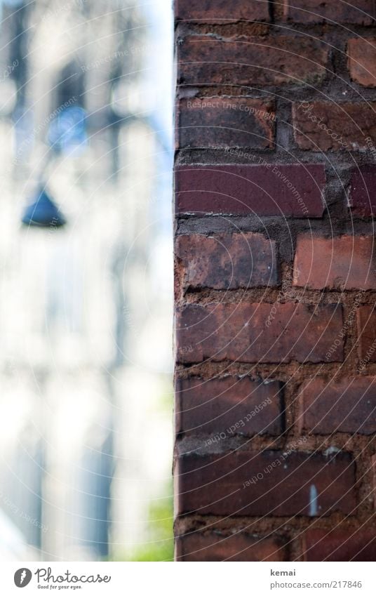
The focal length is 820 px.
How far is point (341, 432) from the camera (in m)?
1.100
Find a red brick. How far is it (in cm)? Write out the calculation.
Pixel: (269, 487)
Edge pixels: (177, 484), (353, 484)
Span in the image = 353 - 177 = 176 px
Physical span ~ 23.5 cm
Distance = focal length * physical span / span in the image = 820 * 23.5 / 176 = 109.5 cm
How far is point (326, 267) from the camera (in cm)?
112.3
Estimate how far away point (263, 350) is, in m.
1.108
